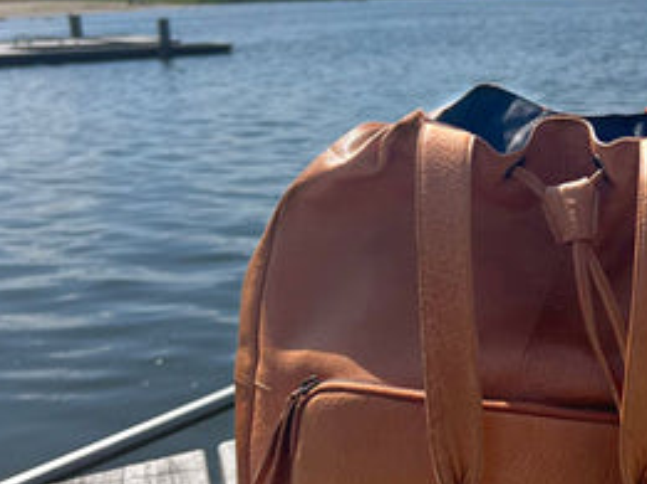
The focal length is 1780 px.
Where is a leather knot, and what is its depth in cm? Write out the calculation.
Position in the image: (566, 204)
Opposite edges: (519, 167), (596, 232)
Size in the image = sqrt((596 - 519)^2 + (232 - 167)^2) = 101 px
True size: about 5.7 cm
Distance = focal length * true size / size in the image = 1780 * 5.7 / 101 = 100.5 cm
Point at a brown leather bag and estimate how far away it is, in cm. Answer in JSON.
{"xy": [556, 405], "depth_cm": 101.6}
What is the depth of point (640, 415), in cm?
97.1
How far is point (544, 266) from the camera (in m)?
1.038
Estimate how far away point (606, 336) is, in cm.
102.1
